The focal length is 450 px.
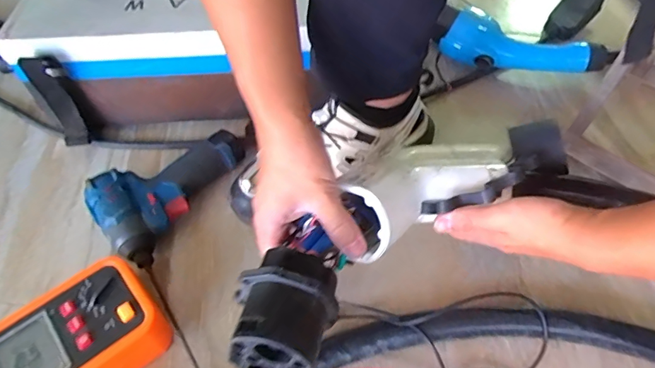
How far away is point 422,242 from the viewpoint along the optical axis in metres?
0.529

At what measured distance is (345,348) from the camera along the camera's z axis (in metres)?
0.426

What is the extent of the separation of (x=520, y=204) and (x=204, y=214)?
1.197 ft

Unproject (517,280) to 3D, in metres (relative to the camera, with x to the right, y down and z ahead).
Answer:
(0.209, 0.107, 0.500)

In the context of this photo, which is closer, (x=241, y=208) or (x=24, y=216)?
(x=241, y=208)

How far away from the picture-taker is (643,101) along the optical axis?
0.695m

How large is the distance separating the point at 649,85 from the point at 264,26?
65.9cm

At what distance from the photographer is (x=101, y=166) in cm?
62.8

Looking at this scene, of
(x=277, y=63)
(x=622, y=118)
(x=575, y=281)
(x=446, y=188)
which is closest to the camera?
(x=277, y=63)

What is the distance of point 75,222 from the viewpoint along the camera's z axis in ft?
1.869

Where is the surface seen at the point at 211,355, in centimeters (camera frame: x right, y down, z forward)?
(-11.7, 17.4, 46.0)

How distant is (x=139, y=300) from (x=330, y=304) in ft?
0.694

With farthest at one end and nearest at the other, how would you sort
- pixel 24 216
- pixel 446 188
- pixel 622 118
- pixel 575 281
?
pixel 622 118, pixel 24 216, pixel 575 281, pixel 446 188

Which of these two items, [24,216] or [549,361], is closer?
[549,361]

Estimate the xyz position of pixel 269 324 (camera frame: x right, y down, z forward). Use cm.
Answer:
(-3.8, 9.1, 29.6)

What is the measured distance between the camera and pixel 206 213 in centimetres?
56.4

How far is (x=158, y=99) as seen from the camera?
619mm

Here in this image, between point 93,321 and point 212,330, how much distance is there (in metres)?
0.114

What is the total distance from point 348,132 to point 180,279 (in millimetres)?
252

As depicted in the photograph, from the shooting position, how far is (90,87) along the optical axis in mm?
599

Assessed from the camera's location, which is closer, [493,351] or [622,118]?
[493,351]

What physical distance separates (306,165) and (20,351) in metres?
0.318

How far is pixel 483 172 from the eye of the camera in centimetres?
43.0
